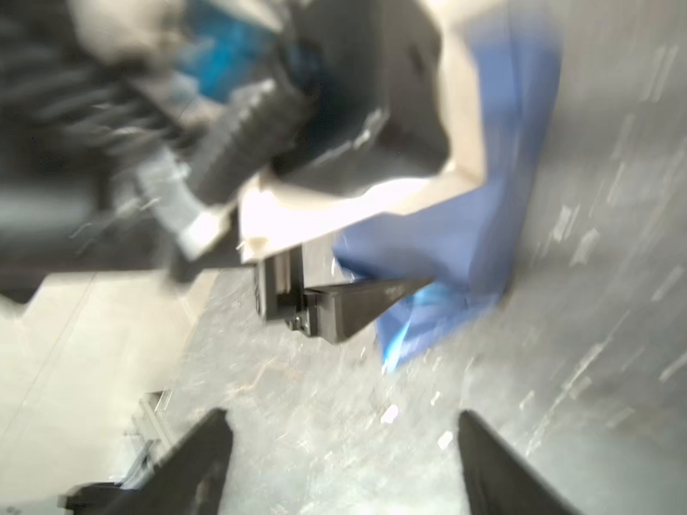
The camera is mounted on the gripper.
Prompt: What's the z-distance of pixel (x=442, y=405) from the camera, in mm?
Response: About 238 mm.

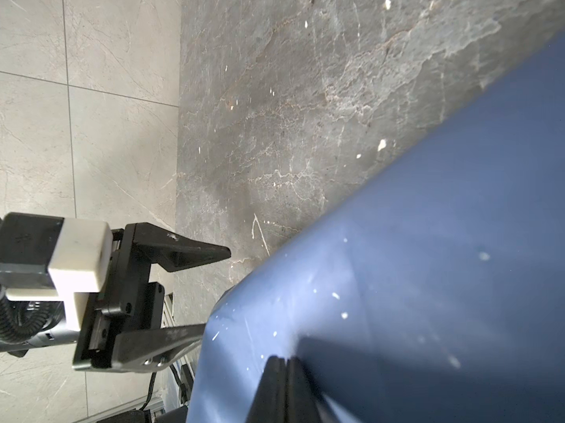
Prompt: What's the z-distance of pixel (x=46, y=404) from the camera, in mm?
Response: About 600 mm.

